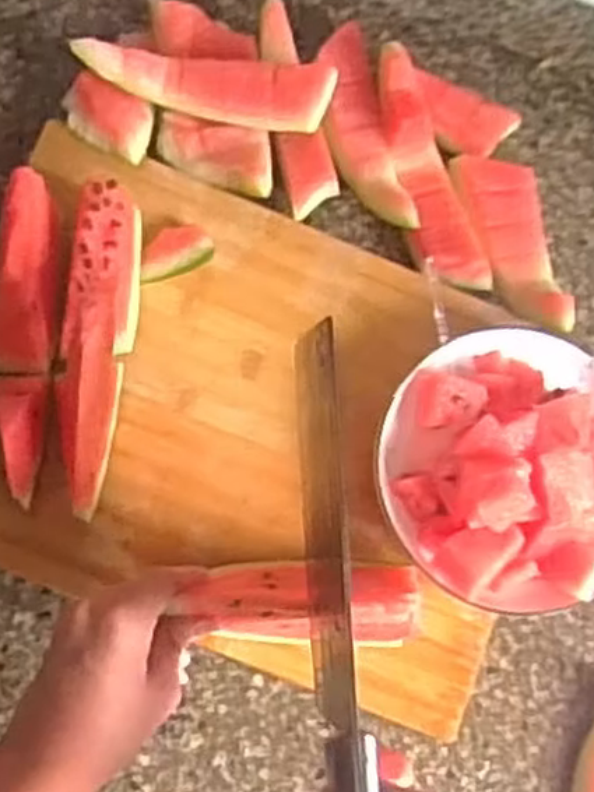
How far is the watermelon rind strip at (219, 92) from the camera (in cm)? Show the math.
Edge pixels: (71, 53), (336, 81)
True size ≈ 16.3 cm
Apparent size = √((336 − 71)² + (81 − 53)²) = 266 px
Focal length ≈ 970 px
Depth = focal length × true size / apparent size = 970 × 16.3 / 266 = 59.4 cm
